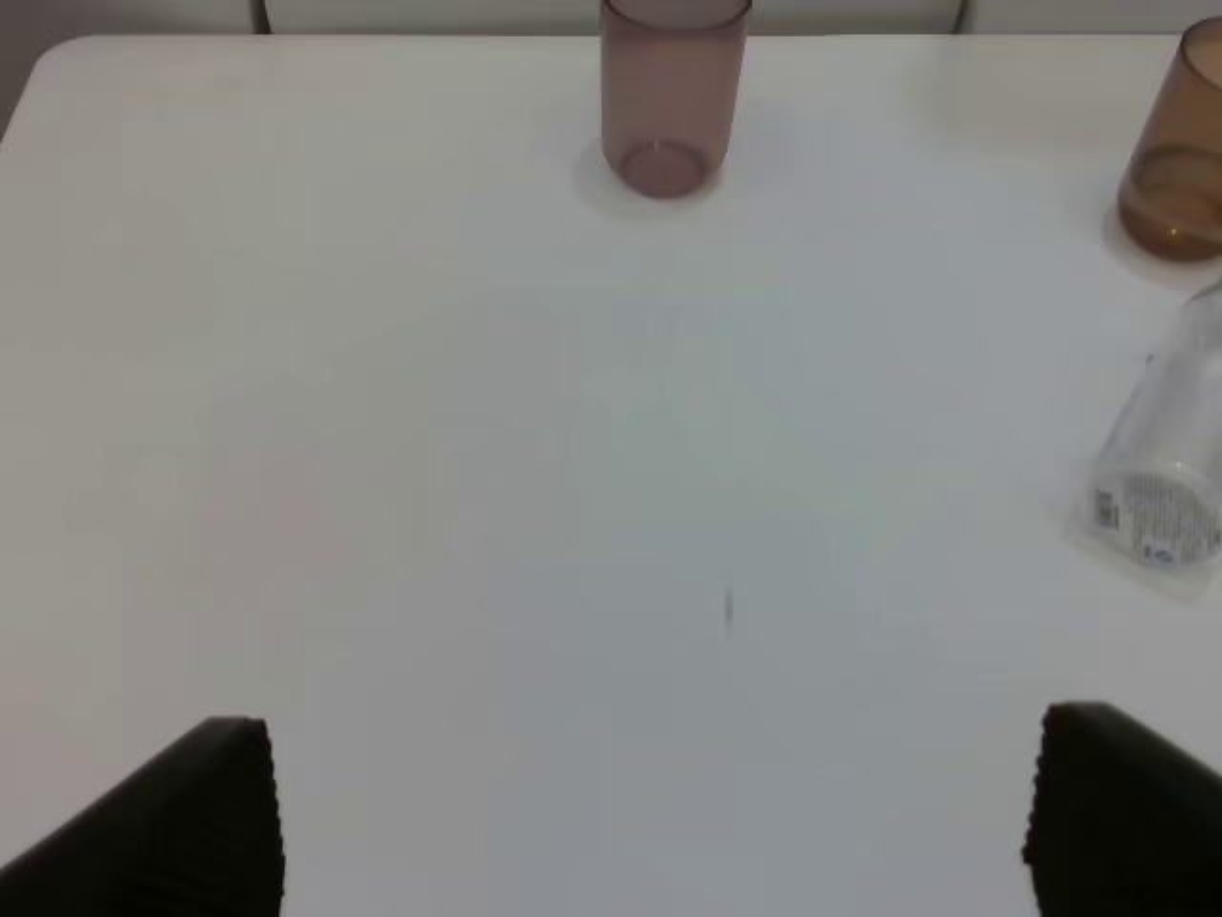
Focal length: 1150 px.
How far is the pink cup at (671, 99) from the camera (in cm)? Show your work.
Actual span ≈ 5.8 cm
Edge pixels: (602, 99), (734, 99)
Span in pixels = 734 - 602 = 132 px
Depth = focal length × actual span / span in pixels = 1150 × 5.8 / 132 = 50.5 cm
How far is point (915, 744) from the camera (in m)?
0.365
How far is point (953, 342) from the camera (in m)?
0.482
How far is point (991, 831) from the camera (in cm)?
34.8
